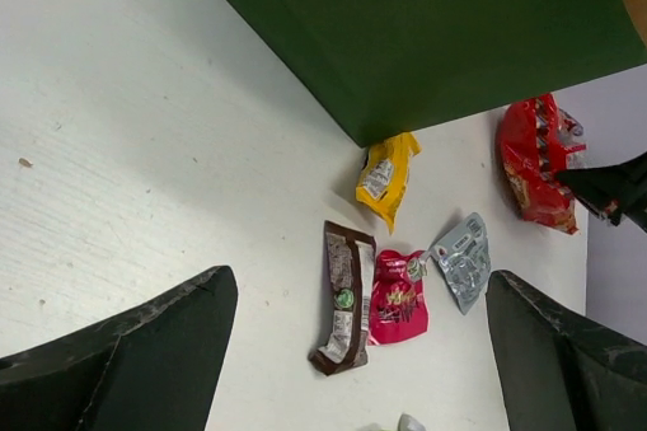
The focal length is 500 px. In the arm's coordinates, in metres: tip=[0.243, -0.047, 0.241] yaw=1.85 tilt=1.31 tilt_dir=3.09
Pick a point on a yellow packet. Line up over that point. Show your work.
Yellow packet: at (384, 174)
Going straight down, the gripper lands at: (74, 315)
Offset right in the picture: about 0.229 m
Offset up in the picture: about 0.142 m
Picture right, in the arm's axes = (cos(yaw), sin(yaw)) = (cos(1.85), sin(1.85)) = (-0.276, 0.961)
Picture up, in the arm's axes = (-sin(yaw), cos(yaw)) = (-0.961, -0.276)
Move = offset right * picture right + offset up * picture up = 0.229 * (-0.276, 0.961) + 0.142 * (-0.961, -0.276) = (-0.200, 0.181) m
New position = tip + move = (0.243, -0.047) + (-0.200, 0.181) = (0.043, 0.134) m
Length of the move = sqrt((-0.200)^2 + 0.181^2) = 0.270 m
Lined up already (within 0.02 m)? 0.270 >= 0.02, so no
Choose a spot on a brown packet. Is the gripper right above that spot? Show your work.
Brown packet: at (351, 249)
Going straight down, the gripper lands at: (74, 315)
Offset right in the picture: about 0.214 m
Offset up in the picture: about 0.072 m
Picture right, in the arm's axes = (cos(yaw), sin(yaw)) = (cos(1.85), sin(1.85)) = (-0.276, 0.961)
Picture up, in the arm's axes = (-sin(yaw), cos(yaw)) = (-0.961, -0.276)
Move = offset right * picture right + offset up * picture up = 0.214 * (-0.276, 0.961) + 0.072 * (-0.961, -0.276) = (-0.128, 0.186) m
New position = tip + move = (0.243, -0.047) + (-0.128, 0.186) = (0.115, 0.139) m
Length of the move = sqrt((-0.128)^2 + 0.186^2) = 0.226 m
Lined up (within 0.02 m)? 0.226 >= 0.02, so no
